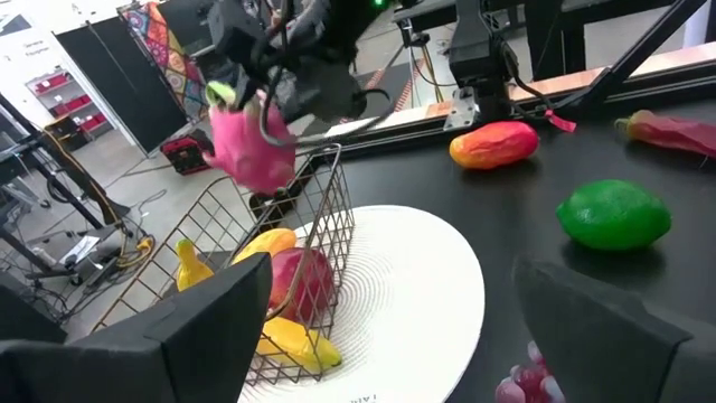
Question: Distance of the surface at column 73, row 288 from the lens? I need it in meters. Round it. Answer in a sentence.
Answer: Along the camera's viewing axis, the surface at column 73, row 288 is 2.6 meters out.

Question: Taking the surface at column 601, row 86 as the closer one, how much farther is the surface at column 179, row 76? I need it in meters. Round it. Answer in a sentence.
Answer: The surface at column 179, row 76 is farther from the camera than the surface at column 601, row 86 by 3.9 meters.

Question: Estimate how far from the lens the surface at column 625, row 282 is. I need it in meters. Round it. Answer in a sentence.
Answer: From the lens, the surface at column 625, row 282 is about 0.3 meters away.

